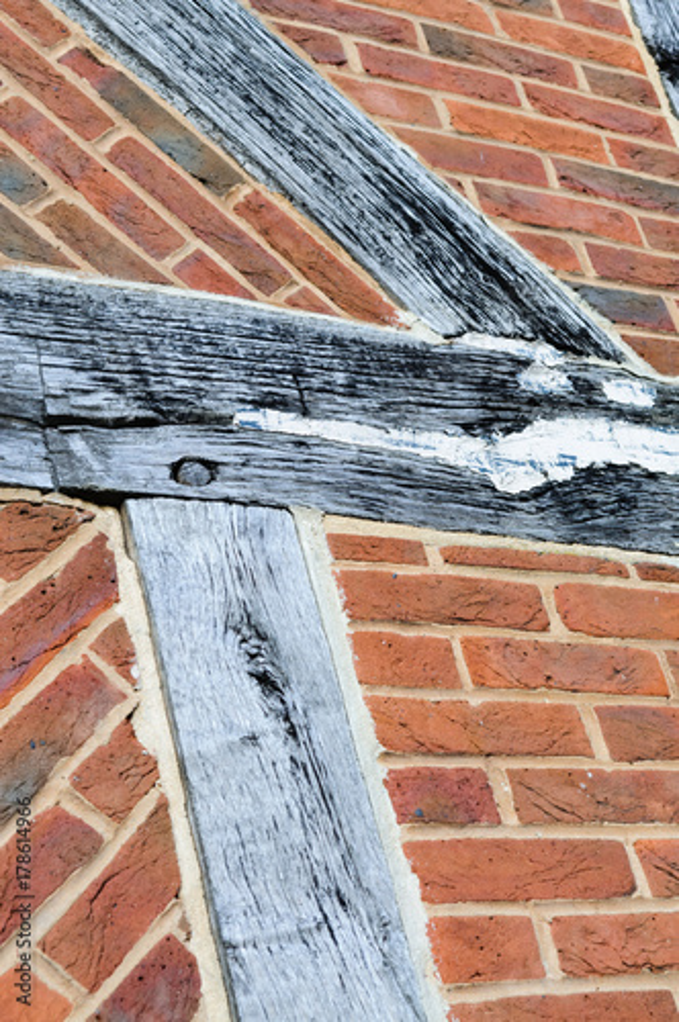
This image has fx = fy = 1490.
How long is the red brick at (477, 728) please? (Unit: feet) 0.7 ft
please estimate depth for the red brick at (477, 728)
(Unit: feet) 4.9 ft
